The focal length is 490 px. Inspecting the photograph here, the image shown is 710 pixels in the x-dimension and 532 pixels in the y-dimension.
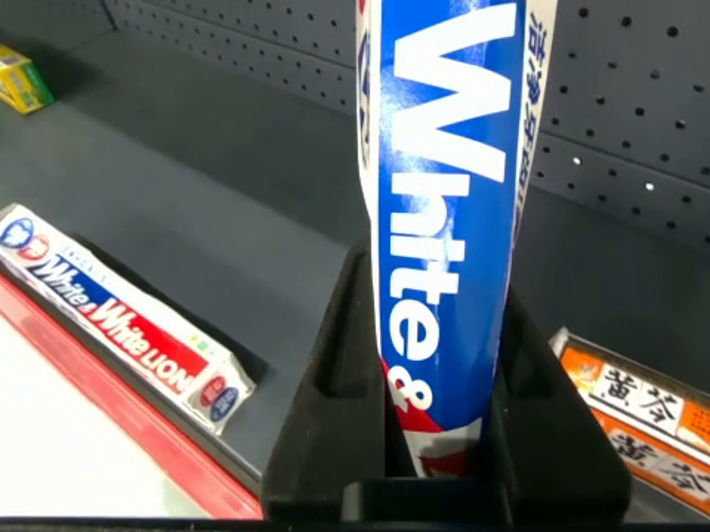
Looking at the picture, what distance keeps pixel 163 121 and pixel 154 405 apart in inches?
10.95

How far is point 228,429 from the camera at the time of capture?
274mm

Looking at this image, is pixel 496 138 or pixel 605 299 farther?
pixel 605 299

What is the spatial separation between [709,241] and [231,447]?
0.321 meters

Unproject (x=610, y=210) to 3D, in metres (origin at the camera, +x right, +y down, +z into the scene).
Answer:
(0.181, -0.039, 0.330)

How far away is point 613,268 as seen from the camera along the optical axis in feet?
1.003

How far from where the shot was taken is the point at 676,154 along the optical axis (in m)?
0.277

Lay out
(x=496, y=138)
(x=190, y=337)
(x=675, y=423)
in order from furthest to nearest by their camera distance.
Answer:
1. (x=190, y=337)
2. (x=675, y=423)
3. (x=496, y=138)

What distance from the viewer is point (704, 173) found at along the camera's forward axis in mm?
274

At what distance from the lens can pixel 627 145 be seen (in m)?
0.293

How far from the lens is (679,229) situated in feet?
1.007

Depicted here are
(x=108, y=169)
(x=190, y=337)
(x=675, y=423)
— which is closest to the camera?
(x=675, y=423)

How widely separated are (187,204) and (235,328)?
0.128 meters

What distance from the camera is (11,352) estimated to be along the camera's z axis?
38.0 centimetres

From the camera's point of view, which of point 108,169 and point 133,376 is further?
point 108,169

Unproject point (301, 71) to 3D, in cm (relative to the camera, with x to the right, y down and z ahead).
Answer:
(-4.7, -17.4, 43.6)

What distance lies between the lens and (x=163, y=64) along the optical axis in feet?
1.717

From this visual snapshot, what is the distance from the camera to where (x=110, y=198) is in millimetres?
403

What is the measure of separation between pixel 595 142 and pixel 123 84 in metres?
0.453

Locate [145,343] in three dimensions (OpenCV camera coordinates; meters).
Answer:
(-0.110, 0.041, 0.264)

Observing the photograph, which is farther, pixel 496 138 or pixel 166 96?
pixel 166 96

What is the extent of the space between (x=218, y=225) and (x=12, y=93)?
28.0cm

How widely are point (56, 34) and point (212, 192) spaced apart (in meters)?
0.376
